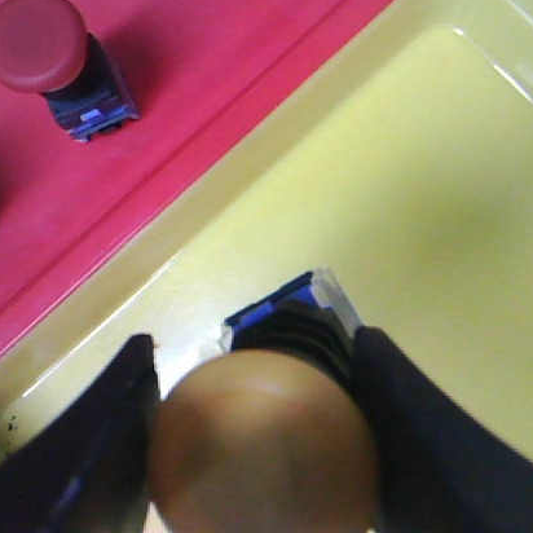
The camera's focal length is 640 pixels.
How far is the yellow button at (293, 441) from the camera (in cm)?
9.3
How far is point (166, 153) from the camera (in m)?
0.30
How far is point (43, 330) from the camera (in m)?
0.27
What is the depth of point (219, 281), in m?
0.29
